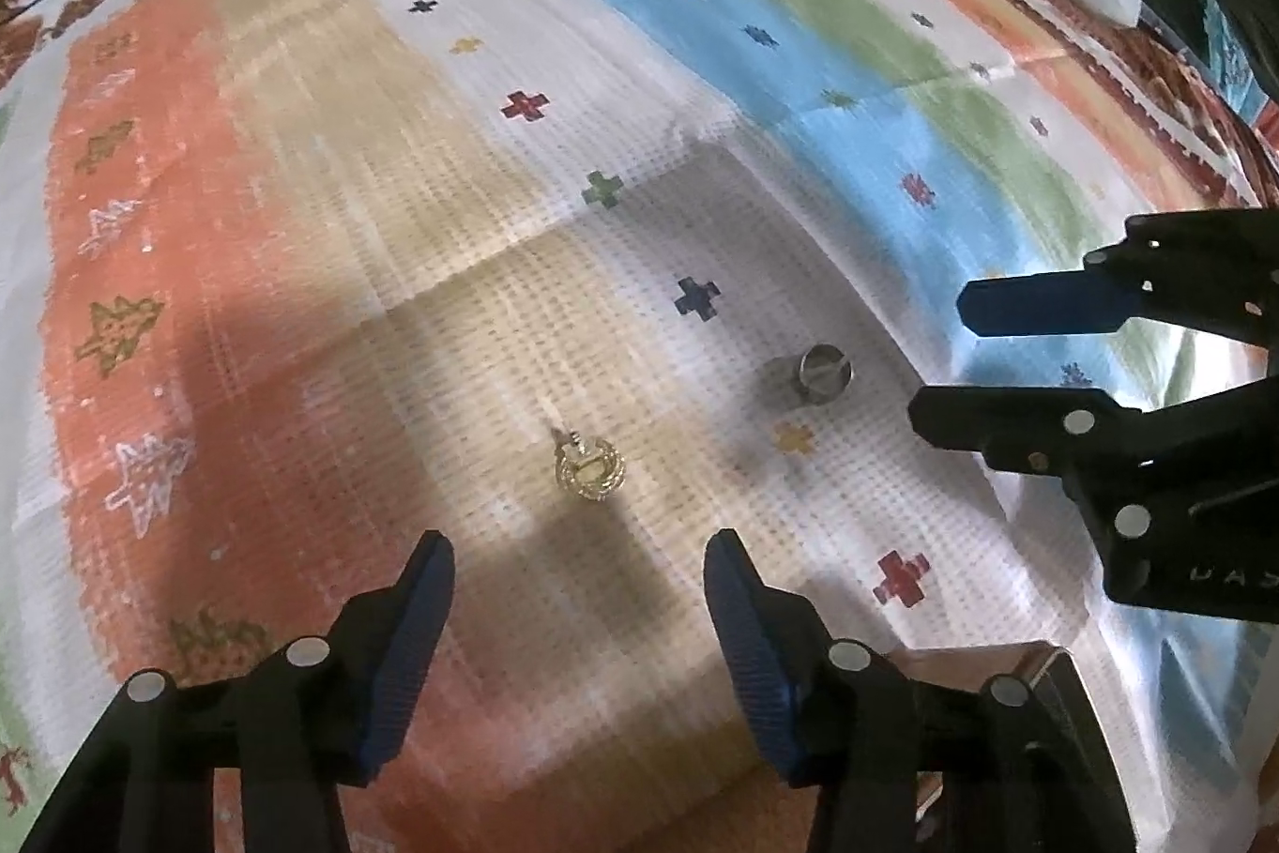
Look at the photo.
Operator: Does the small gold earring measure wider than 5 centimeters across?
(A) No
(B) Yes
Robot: A
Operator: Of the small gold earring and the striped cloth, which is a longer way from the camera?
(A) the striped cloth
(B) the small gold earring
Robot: A
